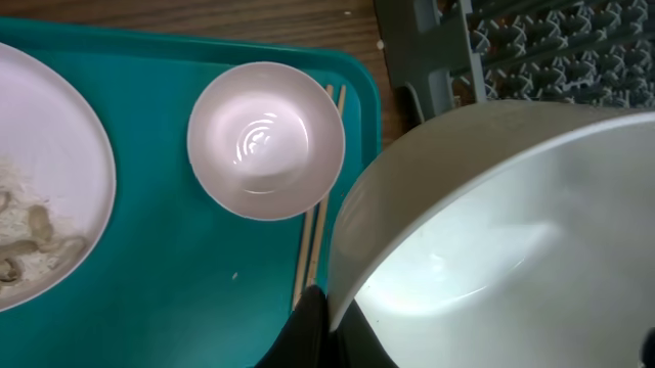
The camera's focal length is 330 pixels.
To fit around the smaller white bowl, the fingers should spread 12 cm.
